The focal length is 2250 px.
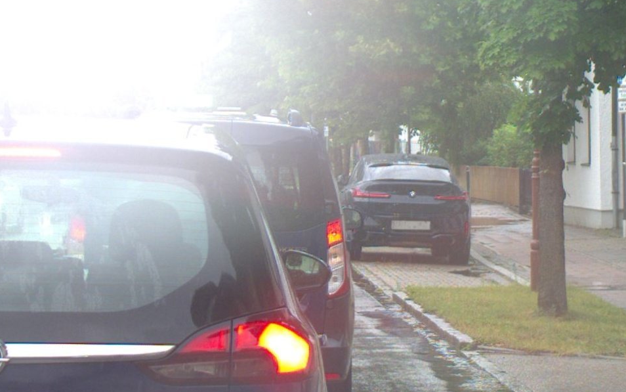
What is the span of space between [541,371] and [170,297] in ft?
36.4

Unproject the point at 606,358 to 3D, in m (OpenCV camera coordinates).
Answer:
(2.26, 1.24, 17.37)

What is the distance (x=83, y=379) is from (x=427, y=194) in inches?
1096

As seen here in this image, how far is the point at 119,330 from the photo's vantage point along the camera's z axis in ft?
17.9

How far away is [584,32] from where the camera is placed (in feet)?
61.8

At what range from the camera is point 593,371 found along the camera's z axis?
1639 centimetres

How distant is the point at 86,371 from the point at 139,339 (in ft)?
0.56

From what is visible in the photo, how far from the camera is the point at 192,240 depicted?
5.59 metres

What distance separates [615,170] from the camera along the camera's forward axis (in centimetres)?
4544

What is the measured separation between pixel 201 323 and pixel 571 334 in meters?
13.1

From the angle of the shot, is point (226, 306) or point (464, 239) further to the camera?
point (464, 239)

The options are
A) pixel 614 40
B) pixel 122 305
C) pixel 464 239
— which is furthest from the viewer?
pixel 464 239

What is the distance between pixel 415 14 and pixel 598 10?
26.3 m

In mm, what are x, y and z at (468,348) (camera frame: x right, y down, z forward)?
(1281, 1258, 18633)

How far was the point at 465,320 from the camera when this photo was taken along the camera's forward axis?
66.0ft

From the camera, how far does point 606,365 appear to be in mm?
16930

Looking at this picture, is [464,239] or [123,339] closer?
[123,339]

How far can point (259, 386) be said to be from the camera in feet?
18.5

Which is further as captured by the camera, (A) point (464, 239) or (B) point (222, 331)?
(A) point (464, 239)

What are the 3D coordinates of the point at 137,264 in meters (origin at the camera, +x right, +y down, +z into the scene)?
(-0.43, 0.17, 5.48)

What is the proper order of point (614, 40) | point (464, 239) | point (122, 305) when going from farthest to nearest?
point (464, 239)
point (614, 40)
point (122, 305)

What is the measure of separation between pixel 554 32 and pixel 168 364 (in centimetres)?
1374

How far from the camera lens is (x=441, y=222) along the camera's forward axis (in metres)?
33.1
